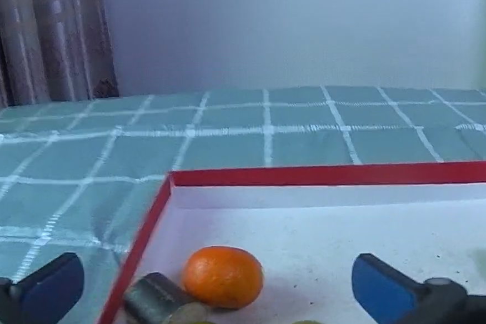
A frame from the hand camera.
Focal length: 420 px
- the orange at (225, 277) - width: 4 cm
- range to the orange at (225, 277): 21 cm
